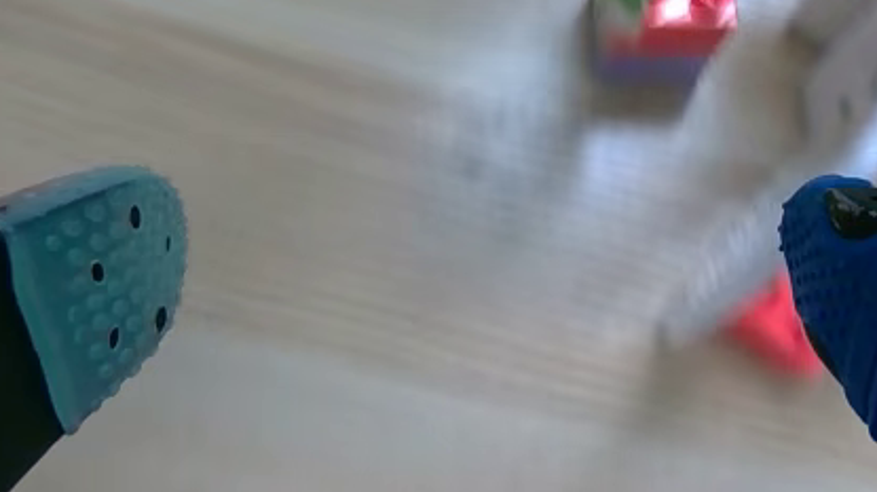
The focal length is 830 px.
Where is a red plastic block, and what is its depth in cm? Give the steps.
Pixel: (770, 330)
Edge pixels: (752, 299), (824, 371)
Span in the image = sqrt((824 - 752)^2 + (371 - 299)^2) = 102 px
True span: about 2.9 cm
Depth = focal length * true span / span in the image = 830 * 2.9 / 102 = 23.6 cm
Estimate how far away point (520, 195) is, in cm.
23.9
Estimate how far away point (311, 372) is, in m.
0.22
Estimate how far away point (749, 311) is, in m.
0.23
